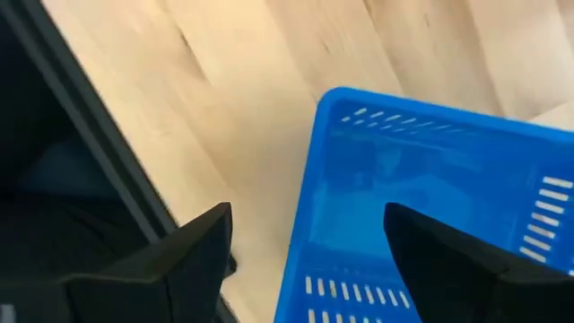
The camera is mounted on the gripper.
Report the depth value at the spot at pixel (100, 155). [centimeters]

Around 16 centimeters.

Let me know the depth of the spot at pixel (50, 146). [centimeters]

It's 16 centimeters away.

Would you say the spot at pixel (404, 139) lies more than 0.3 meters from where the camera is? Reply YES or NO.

NO

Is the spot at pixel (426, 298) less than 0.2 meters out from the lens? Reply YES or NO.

YES

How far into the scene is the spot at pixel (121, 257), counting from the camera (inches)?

The depth is 7 inches.

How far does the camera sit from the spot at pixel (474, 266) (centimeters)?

The spot at pixel (474, 266) sits about 6 centimeters away.

